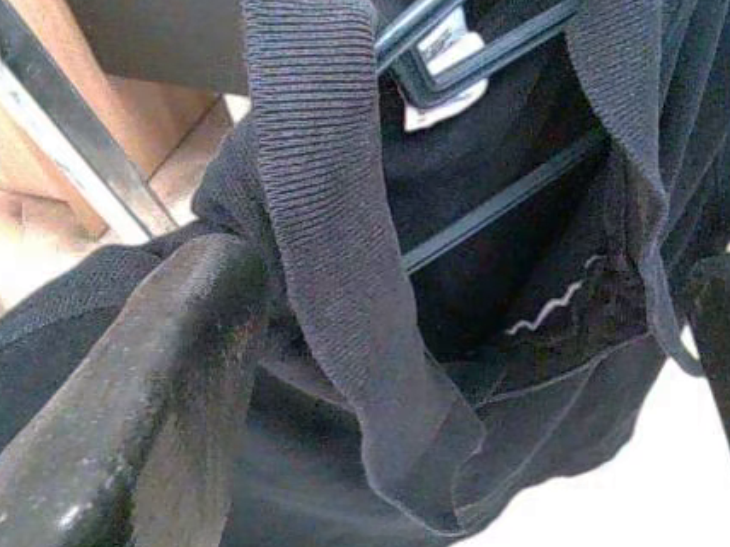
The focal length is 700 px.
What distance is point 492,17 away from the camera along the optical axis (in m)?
0.15

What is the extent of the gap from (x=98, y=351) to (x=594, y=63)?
0.378 feet

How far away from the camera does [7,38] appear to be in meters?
0.26

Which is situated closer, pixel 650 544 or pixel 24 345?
pixel 24 345

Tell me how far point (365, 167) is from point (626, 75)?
0.207 ft

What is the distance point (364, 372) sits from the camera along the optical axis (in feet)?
0.41

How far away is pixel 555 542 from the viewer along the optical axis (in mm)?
710

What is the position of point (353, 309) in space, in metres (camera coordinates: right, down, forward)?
(-0.002, 0.006, 0.119)

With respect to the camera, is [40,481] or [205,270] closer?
[40,481]

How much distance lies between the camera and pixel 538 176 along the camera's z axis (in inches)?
6.75

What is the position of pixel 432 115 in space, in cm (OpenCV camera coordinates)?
(1.5, -3.6, 15.6)

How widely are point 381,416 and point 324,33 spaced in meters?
0.07

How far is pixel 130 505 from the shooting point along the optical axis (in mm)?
61

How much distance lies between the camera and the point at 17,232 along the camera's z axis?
43.58 inches

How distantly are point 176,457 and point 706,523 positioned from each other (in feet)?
2.53

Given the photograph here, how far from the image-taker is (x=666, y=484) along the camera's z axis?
0.73 metres

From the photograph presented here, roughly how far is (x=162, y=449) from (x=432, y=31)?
106 millimetres

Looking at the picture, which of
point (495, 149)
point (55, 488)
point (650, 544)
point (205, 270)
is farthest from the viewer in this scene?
point (650, 544)

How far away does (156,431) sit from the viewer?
6.5 cm

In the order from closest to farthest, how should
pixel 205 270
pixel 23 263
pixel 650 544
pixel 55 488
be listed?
1. pixel 55 488
2. pixel 205 270
3. pixel 650 544
4. pixel 23 263

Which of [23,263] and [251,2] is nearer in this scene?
[251,2]

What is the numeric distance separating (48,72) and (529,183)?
0.21 m

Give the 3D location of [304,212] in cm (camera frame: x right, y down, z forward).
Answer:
(-0.9, -1.0, 11.0)
